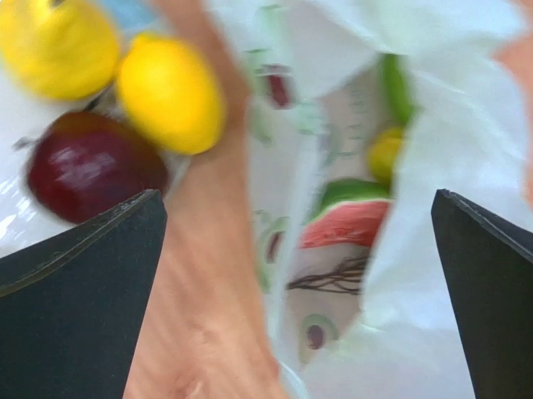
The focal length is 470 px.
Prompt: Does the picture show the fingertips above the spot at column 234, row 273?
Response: Yes.

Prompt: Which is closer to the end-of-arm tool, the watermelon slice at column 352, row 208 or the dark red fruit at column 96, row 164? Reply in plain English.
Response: Go with the dark red fruit.

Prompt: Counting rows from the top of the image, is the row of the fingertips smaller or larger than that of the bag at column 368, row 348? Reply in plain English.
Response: The row number is smaller for the fingertips.

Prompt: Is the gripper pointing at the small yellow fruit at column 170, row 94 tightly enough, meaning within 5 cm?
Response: No

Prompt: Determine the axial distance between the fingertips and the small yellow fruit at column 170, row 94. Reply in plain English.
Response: Close to 13.7 cm.

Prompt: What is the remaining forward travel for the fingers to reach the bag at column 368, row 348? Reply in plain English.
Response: That'd be 0.8 cm.

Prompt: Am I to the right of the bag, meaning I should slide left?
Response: No

